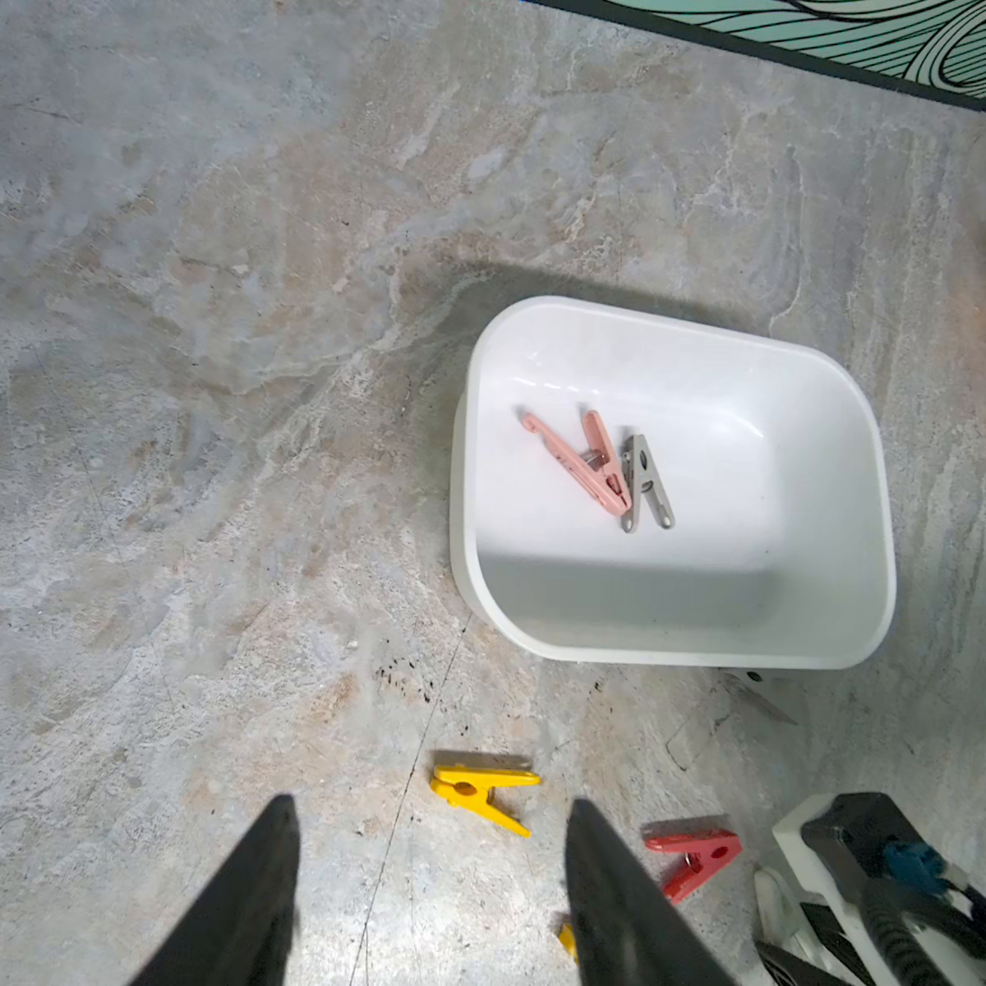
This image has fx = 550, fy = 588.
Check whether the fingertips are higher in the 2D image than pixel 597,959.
Yes.
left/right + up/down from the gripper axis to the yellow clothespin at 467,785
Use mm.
18 millimeters to the right, 161 millimeters down.
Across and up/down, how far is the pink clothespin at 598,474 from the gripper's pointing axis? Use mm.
97 millimeters to the right, 43 millimeters down.
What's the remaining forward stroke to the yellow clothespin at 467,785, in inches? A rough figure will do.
Approx. 5 inches.
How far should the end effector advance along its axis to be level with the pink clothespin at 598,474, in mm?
Approx. 232 millimeters.
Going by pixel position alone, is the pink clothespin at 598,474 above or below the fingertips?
Above.
